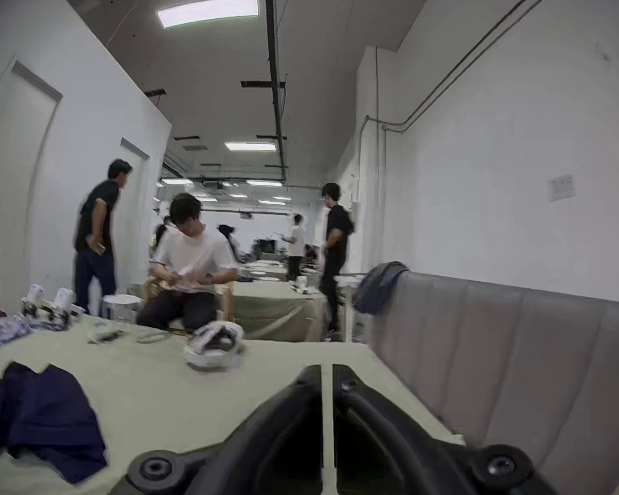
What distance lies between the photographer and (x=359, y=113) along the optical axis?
451.5 centimetres

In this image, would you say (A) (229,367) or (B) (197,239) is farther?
(B) (197,239)

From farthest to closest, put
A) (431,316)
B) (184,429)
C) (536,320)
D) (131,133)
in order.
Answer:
(131,133), (431,316), (184,429), (536,320)

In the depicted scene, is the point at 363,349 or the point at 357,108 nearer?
the point at 363,349

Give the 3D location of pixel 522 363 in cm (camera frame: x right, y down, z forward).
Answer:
(36.5, 19.7, 27.6)

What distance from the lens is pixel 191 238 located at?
57.56 inches

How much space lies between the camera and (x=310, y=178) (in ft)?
25.574

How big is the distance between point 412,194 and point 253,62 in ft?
14.957

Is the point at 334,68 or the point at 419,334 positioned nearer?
the point at 419,334

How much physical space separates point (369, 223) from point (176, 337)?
339.6 centimetres

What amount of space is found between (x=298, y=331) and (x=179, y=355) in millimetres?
1446

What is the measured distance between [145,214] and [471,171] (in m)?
4.521

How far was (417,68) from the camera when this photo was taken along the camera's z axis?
10.072 ft

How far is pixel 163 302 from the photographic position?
127.6 centimetres

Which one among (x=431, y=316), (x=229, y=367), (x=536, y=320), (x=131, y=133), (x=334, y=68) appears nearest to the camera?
(x=536, y=320)

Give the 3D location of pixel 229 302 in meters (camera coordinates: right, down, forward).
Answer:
(-0.484, 0.325, 1.381)

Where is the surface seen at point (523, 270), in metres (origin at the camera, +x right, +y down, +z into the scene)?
(1.614, 0.153, 1.350)

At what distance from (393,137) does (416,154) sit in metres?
0.778

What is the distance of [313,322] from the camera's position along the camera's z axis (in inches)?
84.39

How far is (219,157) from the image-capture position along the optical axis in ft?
25.943

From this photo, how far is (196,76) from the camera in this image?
4.684 meters

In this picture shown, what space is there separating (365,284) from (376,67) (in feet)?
16.151

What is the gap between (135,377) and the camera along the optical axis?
21.83 inches
